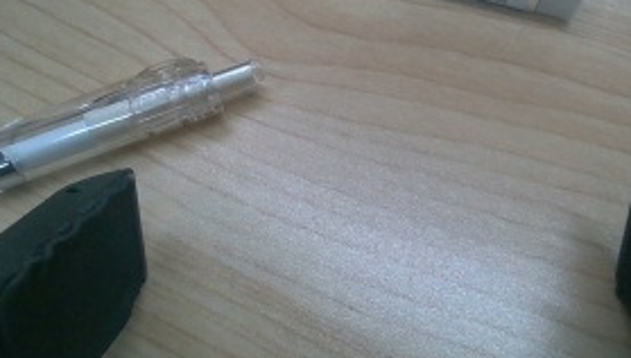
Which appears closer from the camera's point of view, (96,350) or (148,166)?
(96,350)

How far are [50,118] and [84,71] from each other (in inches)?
0.75

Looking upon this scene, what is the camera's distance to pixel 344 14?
0.125 meters

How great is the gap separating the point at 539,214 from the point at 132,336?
8.5cm

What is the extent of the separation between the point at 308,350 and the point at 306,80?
6.0cm

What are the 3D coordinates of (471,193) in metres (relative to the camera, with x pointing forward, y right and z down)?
(0.104, 0.034, 0.003)

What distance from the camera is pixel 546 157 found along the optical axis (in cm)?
10.7

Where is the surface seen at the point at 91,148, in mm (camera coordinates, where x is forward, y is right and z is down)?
(105, -47, -7)

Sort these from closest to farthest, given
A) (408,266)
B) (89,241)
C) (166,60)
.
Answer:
(89,241)
(408,266)
(166,60)

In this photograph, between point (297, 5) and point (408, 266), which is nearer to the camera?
point (408, 266)

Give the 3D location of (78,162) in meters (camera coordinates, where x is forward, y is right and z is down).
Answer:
(0.106, -0.050, -0.004)

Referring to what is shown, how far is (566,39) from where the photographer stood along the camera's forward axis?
119 mm

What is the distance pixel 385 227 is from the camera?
10.2 cm

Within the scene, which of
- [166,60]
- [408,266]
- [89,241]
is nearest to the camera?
[89,241]

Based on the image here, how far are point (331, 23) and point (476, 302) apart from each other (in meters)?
0.075

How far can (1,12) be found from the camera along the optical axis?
0.427ft

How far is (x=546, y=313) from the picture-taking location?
0.094 meters

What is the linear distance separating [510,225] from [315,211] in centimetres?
4.1

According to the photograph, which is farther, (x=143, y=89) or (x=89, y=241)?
(x=143, y=89)

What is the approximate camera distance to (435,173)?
4.20 inches

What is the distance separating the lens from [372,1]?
0.127m

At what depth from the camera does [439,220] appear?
102 mm

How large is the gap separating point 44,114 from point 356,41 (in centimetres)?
7.4
